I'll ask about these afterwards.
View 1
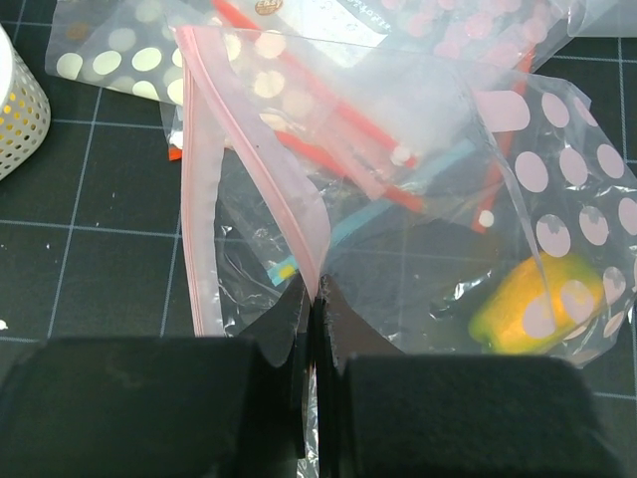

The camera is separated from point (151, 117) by 0.386 metres.
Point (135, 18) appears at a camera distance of 0.393 metres.
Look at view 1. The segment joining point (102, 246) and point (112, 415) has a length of 0.383 metres.
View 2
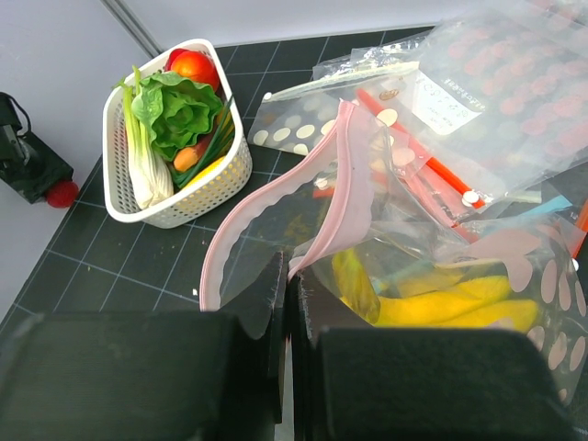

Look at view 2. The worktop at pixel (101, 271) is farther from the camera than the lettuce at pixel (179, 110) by 0.101 metres.
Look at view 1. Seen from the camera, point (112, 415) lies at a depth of 0.030 metres.
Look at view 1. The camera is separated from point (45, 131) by 0.364 metres.
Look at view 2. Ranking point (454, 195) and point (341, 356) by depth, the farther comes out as point (454, 195).
